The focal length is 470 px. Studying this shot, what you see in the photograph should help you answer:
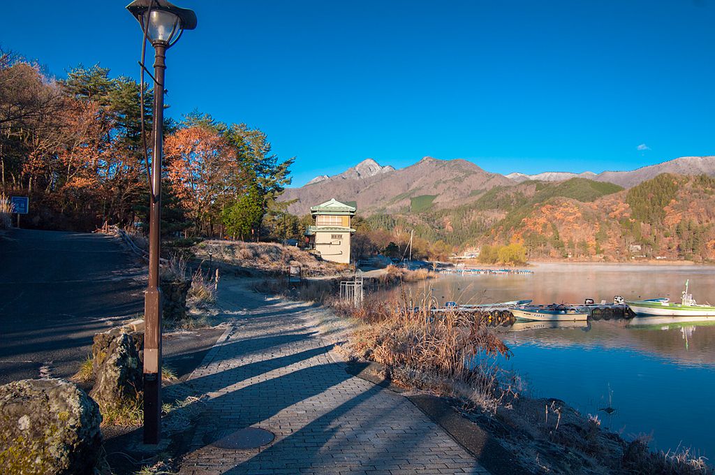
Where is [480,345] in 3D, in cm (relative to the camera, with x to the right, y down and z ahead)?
(227, 200, 867)

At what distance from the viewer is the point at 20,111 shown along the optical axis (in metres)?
25.4

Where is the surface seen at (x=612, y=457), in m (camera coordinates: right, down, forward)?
(3.41, 2.95, 6.27)

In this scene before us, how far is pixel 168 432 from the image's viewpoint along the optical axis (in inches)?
171

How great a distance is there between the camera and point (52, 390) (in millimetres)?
2869

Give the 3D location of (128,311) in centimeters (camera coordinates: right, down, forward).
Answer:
(-507, 164, 1034)

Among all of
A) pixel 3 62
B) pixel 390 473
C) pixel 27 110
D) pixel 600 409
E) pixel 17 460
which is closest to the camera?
pixel 17 460

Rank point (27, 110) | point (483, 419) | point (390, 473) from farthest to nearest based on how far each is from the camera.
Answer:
point (27, 110) > point (483, 419) > point (390, 473)

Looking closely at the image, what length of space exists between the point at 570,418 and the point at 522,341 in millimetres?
12173

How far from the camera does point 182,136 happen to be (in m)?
37.3

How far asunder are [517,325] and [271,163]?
130 feet

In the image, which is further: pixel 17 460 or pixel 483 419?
pixel 483 419

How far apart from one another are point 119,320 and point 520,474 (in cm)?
834

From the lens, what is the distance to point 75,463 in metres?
2.78

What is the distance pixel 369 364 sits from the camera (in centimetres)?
758

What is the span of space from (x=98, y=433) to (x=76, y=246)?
18.7 meters

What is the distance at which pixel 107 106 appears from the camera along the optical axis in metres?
35.7

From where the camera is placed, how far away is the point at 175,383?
5.87 m

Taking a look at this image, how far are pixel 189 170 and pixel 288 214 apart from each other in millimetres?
33088

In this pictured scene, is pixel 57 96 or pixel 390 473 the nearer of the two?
pixel 390 473

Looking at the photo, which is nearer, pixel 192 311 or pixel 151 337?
pixel 151 337

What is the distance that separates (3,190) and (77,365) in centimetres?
2754

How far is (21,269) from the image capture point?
13711mm
